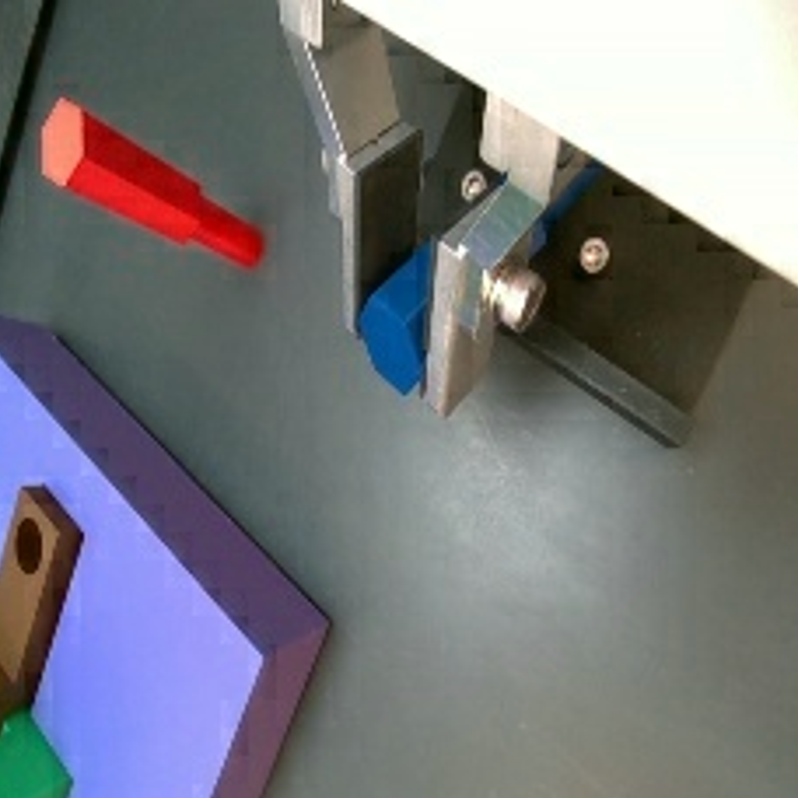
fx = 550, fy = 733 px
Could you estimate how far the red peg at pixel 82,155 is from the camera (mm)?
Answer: 176 millimeters
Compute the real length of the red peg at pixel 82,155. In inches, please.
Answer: 3.8 inches
